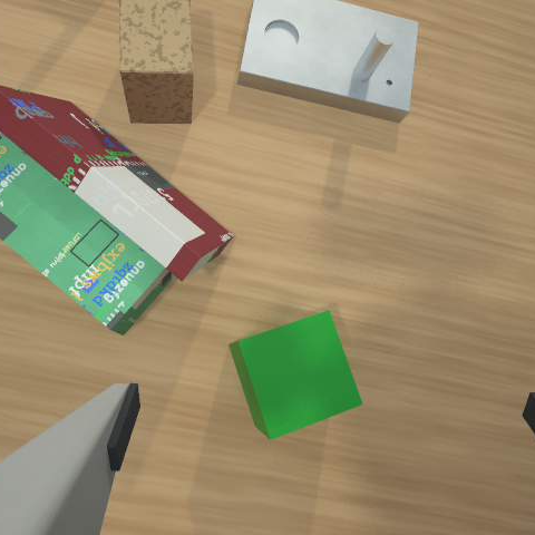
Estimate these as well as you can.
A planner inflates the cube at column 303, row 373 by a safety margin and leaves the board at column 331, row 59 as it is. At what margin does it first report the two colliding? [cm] 16.6
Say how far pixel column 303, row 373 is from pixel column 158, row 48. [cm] 21.1
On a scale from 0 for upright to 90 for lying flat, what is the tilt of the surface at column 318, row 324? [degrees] 90
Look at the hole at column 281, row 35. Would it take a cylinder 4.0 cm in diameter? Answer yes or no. No.
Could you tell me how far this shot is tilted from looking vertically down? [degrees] 15
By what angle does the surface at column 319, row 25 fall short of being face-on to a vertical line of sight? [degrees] 0
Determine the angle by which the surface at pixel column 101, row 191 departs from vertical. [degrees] 60
